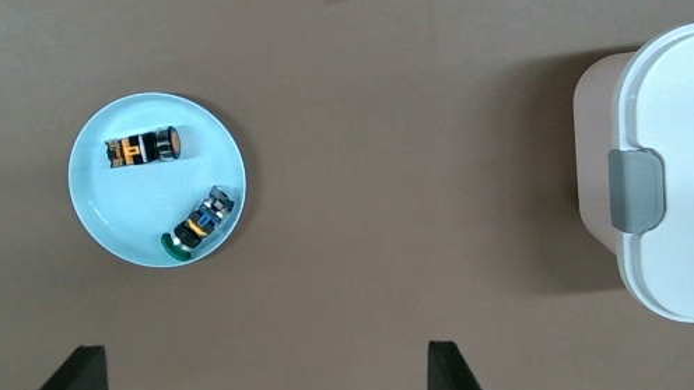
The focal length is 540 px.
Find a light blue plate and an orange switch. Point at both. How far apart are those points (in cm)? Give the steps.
Light blue plate: at (104, 210), depth ≈ 58.1 cm
Orange switch: at (143, 147), depth ≈ 53.3 cm
Offset in the image plane ≈ 8.8 cm
Depth offset = 58.1 − 53.3 = 4.8 cm
Straight-line distance = √(offset in the image plane² + depth offset²) = √(8.8² + 4.8²) = 10.0 cm
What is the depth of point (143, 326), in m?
0.60
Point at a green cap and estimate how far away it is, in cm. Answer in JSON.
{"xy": [197, 225], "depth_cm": 54.6}
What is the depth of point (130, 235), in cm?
58.3
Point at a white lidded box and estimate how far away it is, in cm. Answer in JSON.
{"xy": [693, 171], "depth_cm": 40.3}
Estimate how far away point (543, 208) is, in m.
0.57
